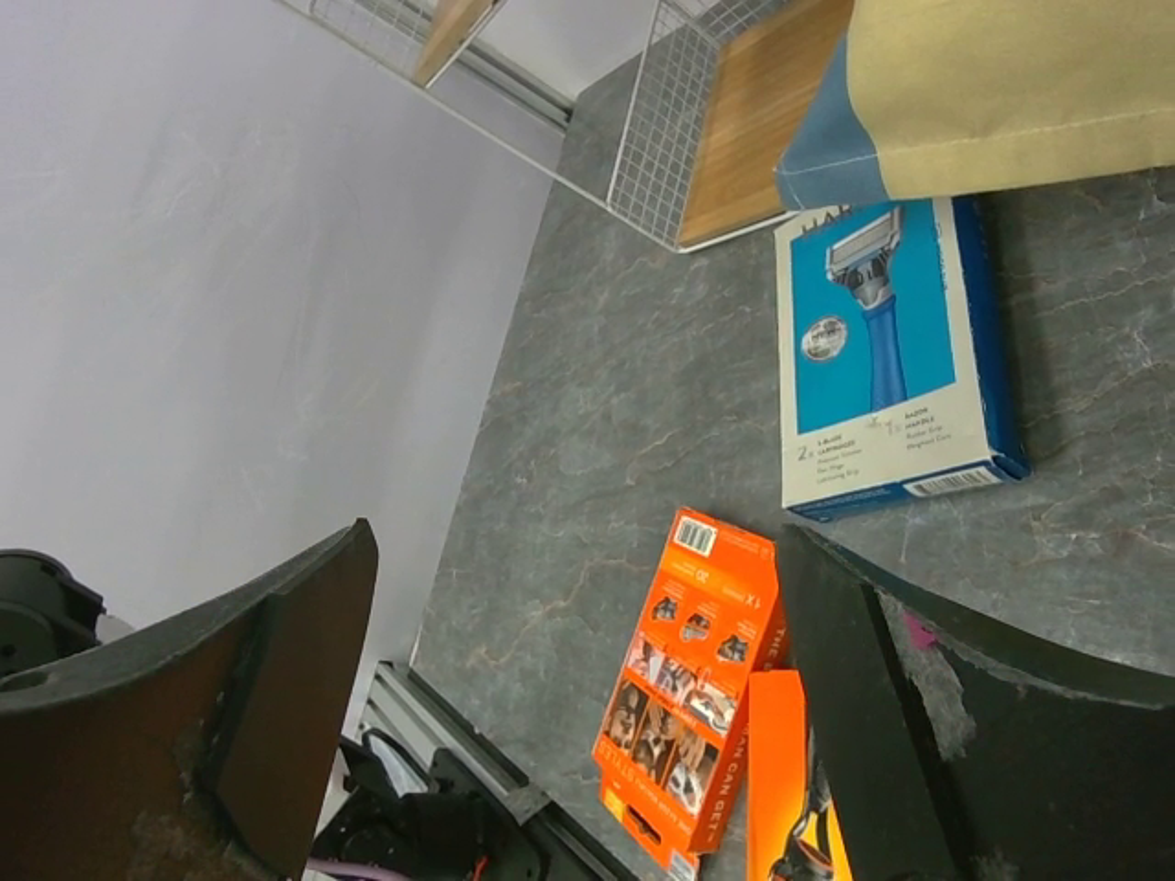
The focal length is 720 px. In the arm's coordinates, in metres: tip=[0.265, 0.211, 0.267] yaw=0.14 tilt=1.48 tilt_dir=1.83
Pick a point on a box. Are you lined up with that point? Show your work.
Box: pixel (895, 399)
Where the gripper would land if lowered vertically: (1086, 699)
Error right in the image ≈ -0.024 m
Error up in the image ≈ 0.143 m
Image right, in the arm's axes = (cos(yaw), sin(yaw)) = (cos(0.14), sin(0.14)) = (0.990, 0.140)
Image up, in the arm's axes = (-sin(yaw), cos(yaw)) = (-0.140, 0.990)
Move = error right * image right + error up * image up = -0.024 * (0.990, 0.140) + 0.143 * (-0.140, 0.990) = (-0.044, 0.138) m
Target = tip + move = (0.265, 0.211) + (-0.044, 0.138) = (0.221, 0.349) m
Length of the move = sqrt((-0.044)^2 + 0.138^2) = 0.145 m
Lined up (within 0.02 m)? 0.145 >= 0.02, so no
